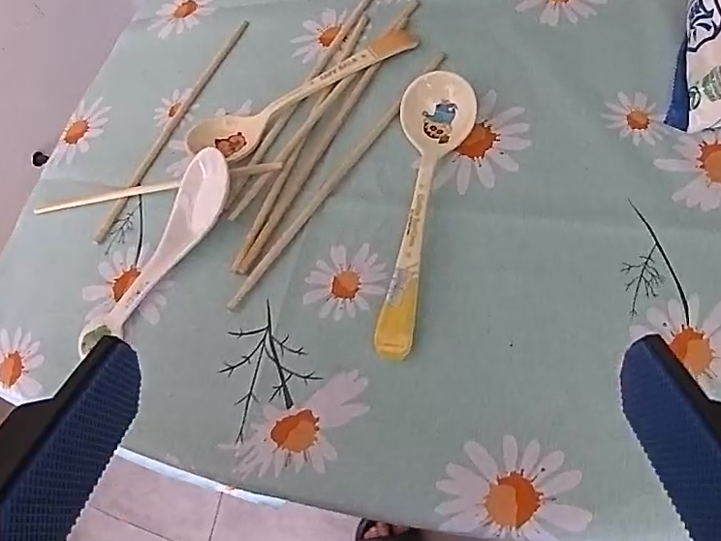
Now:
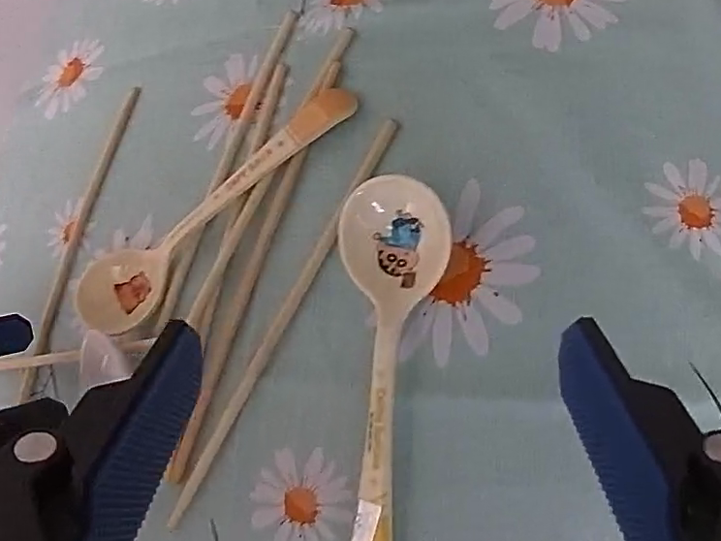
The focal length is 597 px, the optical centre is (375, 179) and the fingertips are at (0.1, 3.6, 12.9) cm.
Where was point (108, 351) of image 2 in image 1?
[216, 168]
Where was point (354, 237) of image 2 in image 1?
[411, 109]
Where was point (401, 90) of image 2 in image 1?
[448, 38]
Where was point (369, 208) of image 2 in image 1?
[426, 90]
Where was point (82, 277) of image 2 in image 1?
[187, 135]
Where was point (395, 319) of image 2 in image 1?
[434, 157]
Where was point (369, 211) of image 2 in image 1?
[425, 92]
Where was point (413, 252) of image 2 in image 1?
[448, 125]
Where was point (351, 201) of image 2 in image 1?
[413, 86]
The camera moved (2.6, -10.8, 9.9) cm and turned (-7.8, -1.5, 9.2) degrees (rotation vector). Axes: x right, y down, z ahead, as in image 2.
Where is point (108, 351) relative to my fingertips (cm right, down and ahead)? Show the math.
In image 1: (216, 168)
Lens distortion: too large to triangulate
Estimated depth ≈ 21.7 cm
Right of the camera ≈ -10.8 cm
Down from the camera ≈ 7.0 cm
From the fingertips = (right, down, depth) - fingertips = (-10.8, 7.0, 21.7) - (0.1, 3.6, 12.9) = (-10.9, 3.4, 8.8) cm
Between the fingers? no
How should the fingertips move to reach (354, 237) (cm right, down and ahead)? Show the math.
In image 1: (411, 109)
Lens distortion: small
Without the rotation = (411, 109) rotated by (7.8, 1.5, -9.2) degrees = (409, 19)
Parallax in y = 19 - 237 = -218 px
Pixels from centre = 19 - 179 = -160 px
Depth = (focal length × move down - pixels from centre × move ahead) / parallax = (597 × (-10.8) - (-160) × 9.9) / (-218) = (-6447.6 - (-1584)) / (-218) = -4863.6 / (-218) = 22.3 cm
Right of the camera = (x - centre x) × depth / focal length = (354 - 375) × 22.3 / 597 = -0.8 cm
Down from the camera = (y - centre y) × depth / focal length = (237 - 179) × 22.3 / 597 = 2.2 cm
From the fingertips = (right, down, depth) - fingertips = (-0.8, 2.2, 22.3) - (0.1, 3.6, 12.9) = (-0.9, -1.4, 9.4) cm
Between the fingers? no
